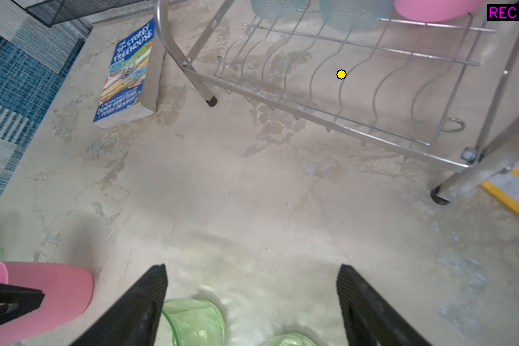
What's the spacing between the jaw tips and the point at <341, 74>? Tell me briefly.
Estimated at 279 millimeters.
